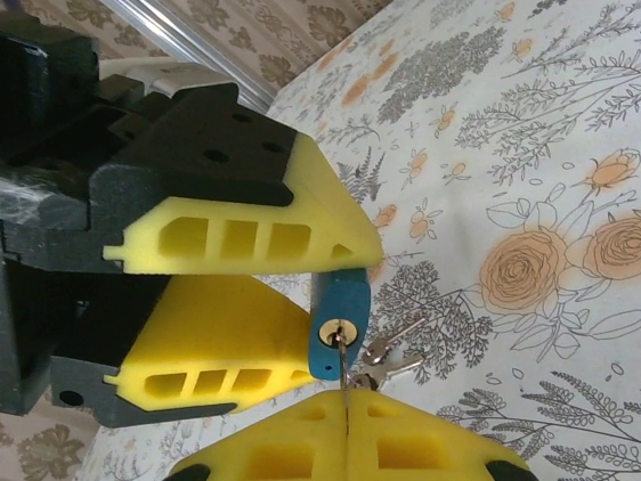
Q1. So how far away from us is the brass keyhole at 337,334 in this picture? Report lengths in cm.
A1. Roughly 12.1 centimeters from the viewpoint.

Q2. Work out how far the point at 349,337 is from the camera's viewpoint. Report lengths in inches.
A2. It's about 4.8 inches away.

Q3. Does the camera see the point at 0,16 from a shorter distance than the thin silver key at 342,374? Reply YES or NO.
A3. YES

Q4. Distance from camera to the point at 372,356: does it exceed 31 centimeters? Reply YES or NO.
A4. NO

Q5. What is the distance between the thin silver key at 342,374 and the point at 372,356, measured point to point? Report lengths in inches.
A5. Looks like 4.3 inches.

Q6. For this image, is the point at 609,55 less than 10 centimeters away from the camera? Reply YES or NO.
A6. NO

